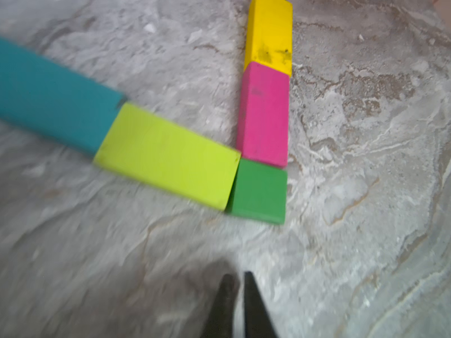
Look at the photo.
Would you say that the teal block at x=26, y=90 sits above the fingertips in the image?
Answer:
yep
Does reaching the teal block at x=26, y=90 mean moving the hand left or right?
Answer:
left
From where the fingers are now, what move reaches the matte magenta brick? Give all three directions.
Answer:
right 1 cm, up 6 cm, forward 5 cm
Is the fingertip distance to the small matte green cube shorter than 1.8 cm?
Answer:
nope
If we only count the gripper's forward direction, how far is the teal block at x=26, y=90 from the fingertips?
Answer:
about 2 cm
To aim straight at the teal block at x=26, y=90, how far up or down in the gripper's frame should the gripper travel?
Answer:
up 8 cm
